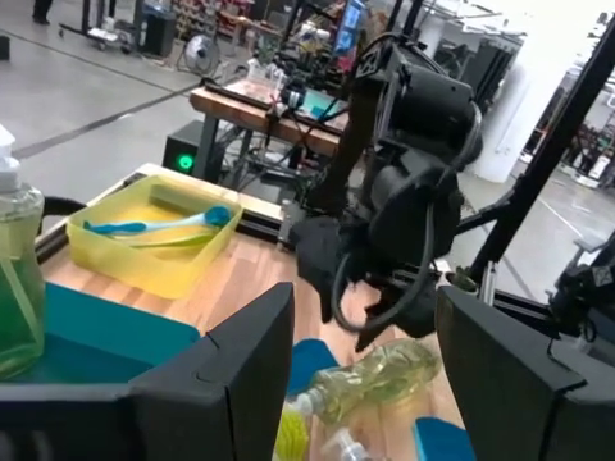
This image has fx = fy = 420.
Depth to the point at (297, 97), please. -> ~5.2 ft
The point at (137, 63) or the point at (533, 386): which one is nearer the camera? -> the point at (533, 386)
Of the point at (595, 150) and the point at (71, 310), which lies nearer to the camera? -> the point at (71, 310)
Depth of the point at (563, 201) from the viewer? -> ~16.2 ft
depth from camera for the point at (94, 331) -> ~1.6 ft
